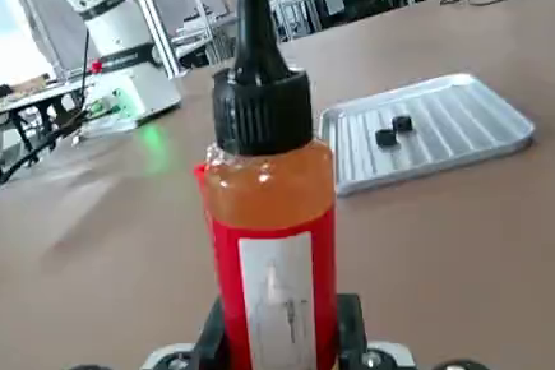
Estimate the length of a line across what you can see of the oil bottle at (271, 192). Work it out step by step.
Actual span ≈ 2.9 cm
Edges: (203, 195), (333, 191)
Span in pixels = sqrt((333 - 203)^2 + (195 - 191)^2) = 130 px
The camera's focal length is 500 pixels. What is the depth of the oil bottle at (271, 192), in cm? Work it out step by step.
Depth = focal length * actual span / span in pixels = 500 * 2.9 / 130 = 11.2 cm
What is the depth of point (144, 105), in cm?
101.6
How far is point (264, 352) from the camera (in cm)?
11.9
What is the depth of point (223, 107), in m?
0.10
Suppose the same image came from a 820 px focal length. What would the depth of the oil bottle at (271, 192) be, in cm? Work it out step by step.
Depth = focal length * actual span / span in pixels = 820 * 2.9 / 130 = 18.3 cm
